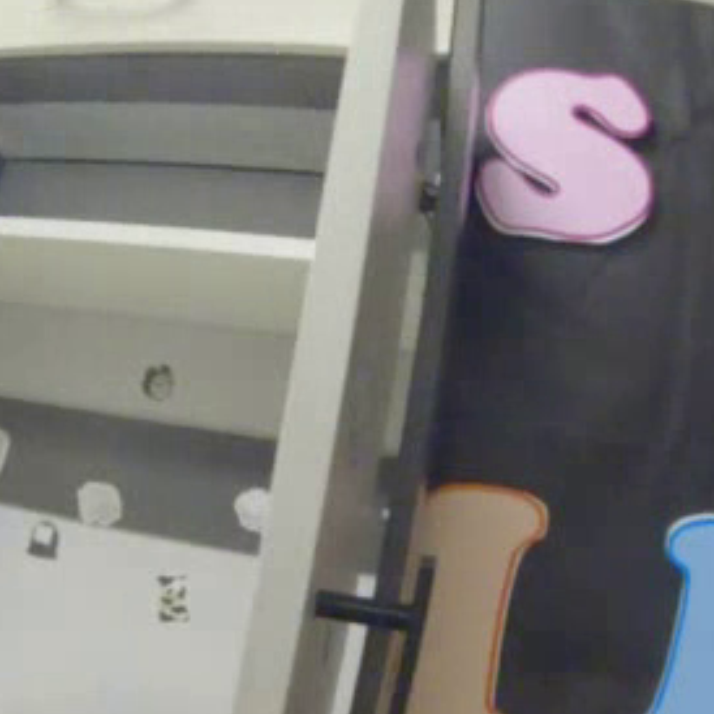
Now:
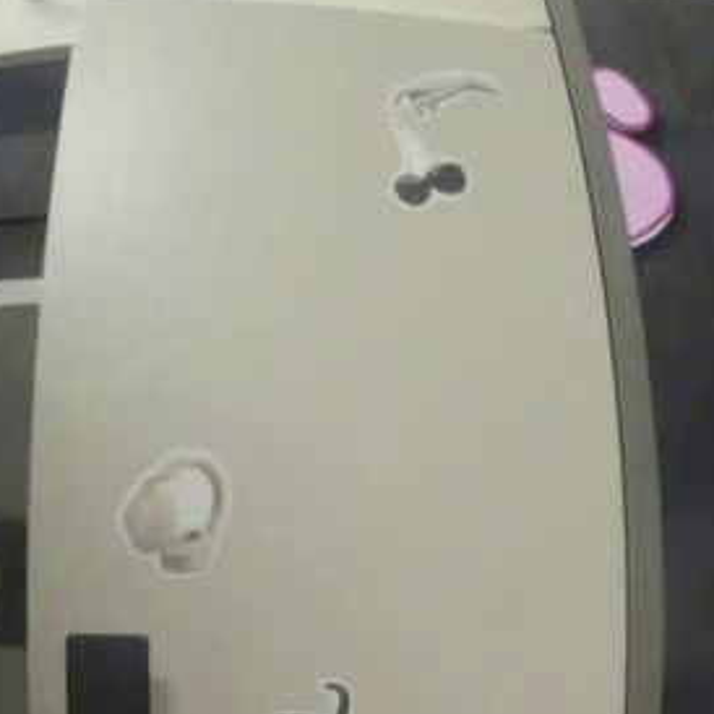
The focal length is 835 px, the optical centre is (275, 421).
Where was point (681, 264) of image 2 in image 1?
[645, 266]
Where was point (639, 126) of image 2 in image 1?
[634, 132]
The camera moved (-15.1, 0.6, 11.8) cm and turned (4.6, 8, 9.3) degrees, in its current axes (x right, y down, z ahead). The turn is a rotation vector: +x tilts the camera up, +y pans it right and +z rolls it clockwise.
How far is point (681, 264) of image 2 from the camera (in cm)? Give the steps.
Same point in image 1: (645, 266)
Lens distortion: too large to triangulate
Depth by eye ≈ 71.4 cm
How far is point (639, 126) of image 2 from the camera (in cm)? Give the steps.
Same point in image 1: (634, 132)
Lens distortion: too large to triangulate
Depth by eye ≈ 73.1 cm
